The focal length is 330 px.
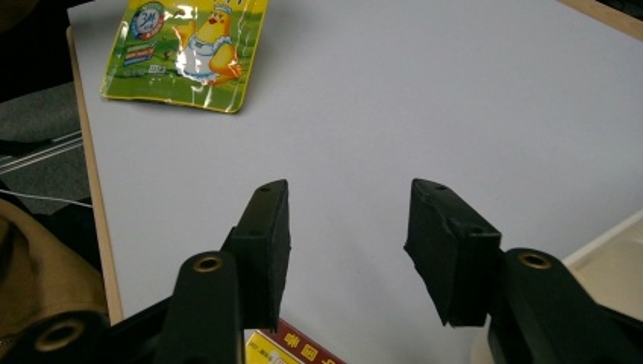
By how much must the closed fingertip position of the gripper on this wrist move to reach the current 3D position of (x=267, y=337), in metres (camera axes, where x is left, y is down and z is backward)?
(0.036, 0.074, -0.057)

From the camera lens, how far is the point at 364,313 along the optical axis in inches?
7.69

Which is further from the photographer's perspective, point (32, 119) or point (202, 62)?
point (32, 119)

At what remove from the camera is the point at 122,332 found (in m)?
0.061

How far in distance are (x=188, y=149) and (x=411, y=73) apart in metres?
0.218

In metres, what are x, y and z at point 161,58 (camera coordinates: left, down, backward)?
(0.154, -0.120, -0.318)

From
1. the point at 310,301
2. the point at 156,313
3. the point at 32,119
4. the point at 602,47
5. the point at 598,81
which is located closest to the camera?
the point at 156,313

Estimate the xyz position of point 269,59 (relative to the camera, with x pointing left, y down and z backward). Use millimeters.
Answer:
(54, -127, -342)

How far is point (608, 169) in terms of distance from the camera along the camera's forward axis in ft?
0.797

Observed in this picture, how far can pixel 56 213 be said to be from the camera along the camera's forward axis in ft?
1.174

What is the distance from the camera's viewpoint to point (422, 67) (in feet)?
1.056

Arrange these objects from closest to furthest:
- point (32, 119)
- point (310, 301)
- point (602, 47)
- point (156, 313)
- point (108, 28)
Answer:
point (156, 313) → point (310, 301) → point (602, 47) → point (108, 28) → point (32, 119)

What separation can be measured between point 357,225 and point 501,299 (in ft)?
0.531

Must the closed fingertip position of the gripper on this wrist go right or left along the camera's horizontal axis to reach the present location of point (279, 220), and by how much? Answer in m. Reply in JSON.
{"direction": "left", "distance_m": 0.020}

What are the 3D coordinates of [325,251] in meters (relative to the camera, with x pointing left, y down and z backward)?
(-0.003, 0.046, -0.220)

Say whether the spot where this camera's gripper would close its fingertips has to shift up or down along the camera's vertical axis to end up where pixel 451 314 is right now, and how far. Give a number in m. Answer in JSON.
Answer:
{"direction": "down", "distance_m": 0.025}

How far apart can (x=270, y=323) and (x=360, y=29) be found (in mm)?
357

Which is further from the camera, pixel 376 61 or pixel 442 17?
pixel 442 17

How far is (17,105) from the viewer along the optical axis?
1.372m

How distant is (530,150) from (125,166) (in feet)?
1.074

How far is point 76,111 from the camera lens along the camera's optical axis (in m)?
1.328

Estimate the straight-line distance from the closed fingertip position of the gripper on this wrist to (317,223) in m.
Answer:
0.122

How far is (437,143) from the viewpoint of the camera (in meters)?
0.266

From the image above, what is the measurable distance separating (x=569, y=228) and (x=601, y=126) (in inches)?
4.33

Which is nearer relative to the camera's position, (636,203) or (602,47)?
(636,203)

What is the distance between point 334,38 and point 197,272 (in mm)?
341

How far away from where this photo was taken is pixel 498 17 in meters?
0.364
